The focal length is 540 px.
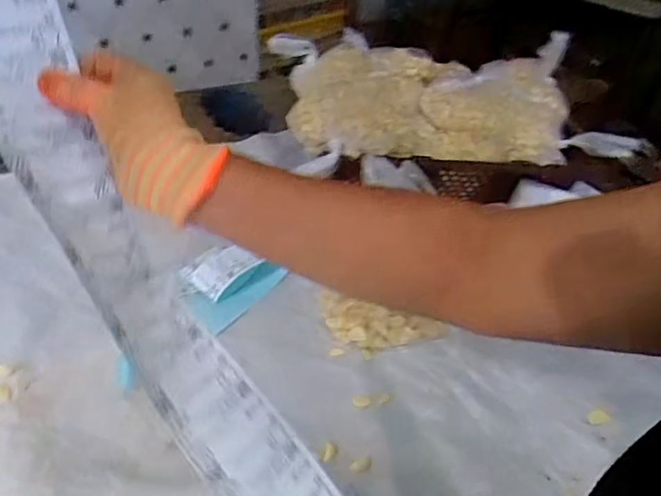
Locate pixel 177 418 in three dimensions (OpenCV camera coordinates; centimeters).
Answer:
(-9.2, 10.3, 32.3)

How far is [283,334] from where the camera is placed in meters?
0.721

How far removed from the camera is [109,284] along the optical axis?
33.6cm

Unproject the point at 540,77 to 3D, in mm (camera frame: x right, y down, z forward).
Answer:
(376, -306, 963)

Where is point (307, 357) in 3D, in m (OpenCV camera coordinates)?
(-0.030, 0.143, 0.702)

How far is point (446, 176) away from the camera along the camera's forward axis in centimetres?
85.4

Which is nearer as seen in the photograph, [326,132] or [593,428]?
[593,428]

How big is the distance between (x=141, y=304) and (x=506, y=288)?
0.232 m

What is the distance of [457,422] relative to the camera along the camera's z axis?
636 millimetres

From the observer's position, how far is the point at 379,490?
55.7 cm

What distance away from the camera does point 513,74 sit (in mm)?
960

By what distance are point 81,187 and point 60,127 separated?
4.1 cm

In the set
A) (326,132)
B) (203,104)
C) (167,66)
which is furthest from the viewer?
(167,66)

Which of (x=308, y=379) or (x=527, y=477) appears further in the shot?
(x=308, y=379)

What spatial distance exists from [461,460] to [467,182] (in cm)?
44.3

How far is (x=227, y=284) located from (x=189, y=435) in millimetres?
439

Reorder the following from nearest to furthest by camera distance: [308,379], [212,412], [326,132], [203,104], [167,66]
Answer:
[212,412], [308,379], [326,132], [203,104], [167,66]

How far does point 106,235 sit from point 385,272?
0.184 m

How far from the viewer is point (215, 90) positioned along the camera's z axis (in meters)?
1.277

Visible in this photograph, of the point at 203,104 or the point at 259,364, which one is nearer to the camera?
the point at 259,364

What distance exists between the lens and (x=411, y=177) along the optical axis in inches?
28.49

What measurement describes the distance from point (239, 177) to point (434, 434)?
1.401 feet

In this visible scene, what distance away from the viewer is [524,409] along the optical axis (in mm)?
645
